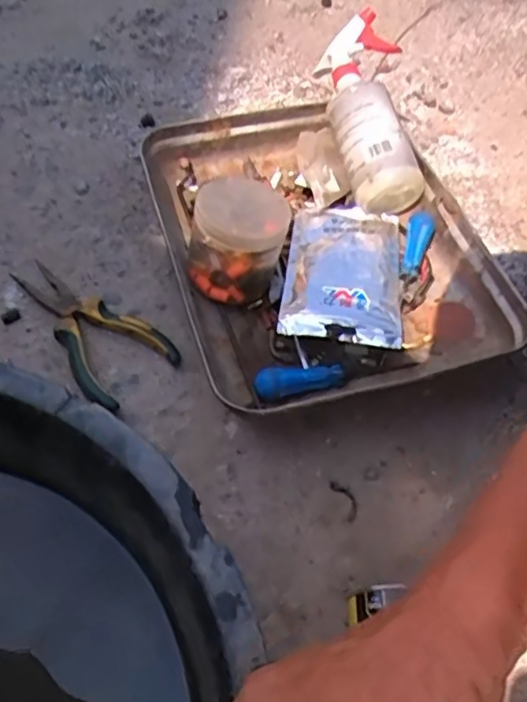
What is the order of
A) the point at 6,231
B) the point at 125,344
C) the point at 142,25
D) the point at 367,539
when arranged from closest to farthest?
the point at 367,539, the point at 125,344, the point at 6,231, the point at 142,25

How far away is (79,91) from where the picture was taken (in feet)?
2.59

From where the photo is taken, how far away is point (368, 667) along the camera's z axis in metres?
0.23

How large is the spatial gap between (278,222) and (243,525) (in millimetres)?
257

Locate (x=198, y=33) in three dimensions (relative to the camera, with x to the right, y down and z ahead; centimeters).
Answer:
(-9.4, -45.4, 87.7)

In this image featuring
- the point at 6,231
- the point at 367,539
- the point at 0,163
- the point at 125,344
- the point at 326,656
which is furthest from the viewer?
the point at 0,163

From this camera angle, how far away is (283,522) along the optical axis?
487 mm

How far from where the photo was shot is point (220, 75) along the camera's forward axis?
0.82 meters

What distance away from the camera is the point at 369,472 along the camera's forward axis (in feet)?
1.68

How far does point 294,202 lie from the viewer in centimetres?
67.3

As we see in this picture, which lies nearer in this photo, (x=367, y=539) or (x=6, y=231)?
(x=367, y=539)

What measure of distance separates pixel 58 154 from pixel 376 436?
49.2 cm

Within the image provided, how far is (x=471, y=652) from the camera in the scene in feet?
0.75

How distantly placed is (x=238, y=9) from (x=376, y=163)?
490 mm

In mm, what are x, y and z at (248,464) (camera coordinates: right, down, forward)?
(-12, 92, 513)

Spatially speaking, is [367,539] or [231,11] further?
[231,11]

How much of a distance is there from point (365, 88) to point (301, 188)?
0.12 meters

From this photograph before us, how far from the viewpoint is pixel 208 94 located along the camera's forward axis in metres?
0.80

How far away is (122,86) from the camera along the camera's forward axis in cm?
80.6

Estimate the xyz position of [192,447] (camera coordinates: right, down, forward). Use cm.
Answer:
(-5.8, 7.8, 51.3)

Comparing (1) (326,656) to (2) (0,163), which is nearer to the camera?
(1) (326,656)

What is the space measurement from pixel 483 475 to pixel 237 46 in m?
0.66

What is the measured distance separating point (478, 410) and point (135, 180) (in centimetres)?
44.3
